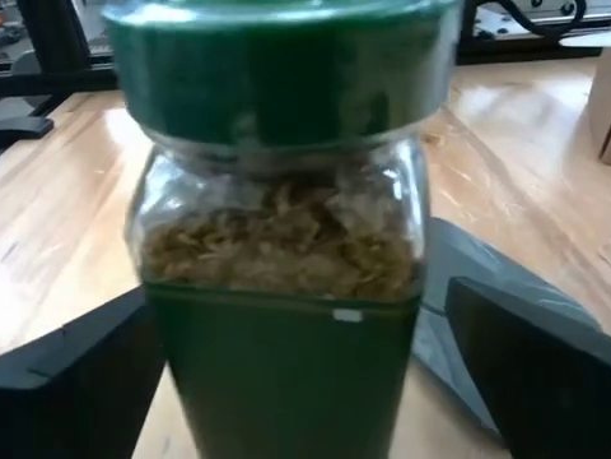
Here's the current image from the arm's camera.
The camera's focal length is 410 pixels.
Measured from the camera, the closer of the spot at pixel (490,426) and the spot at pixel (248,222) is the spot at pixel (248,222).
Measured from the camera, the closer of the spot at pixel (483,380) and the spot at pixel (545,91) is the spot at pixel (483,380).
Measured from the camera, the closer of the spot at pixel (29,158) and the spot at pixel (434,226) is the spot at pixel (434,226).
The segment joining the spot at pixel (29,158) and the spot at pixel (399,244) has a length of 12 inches.
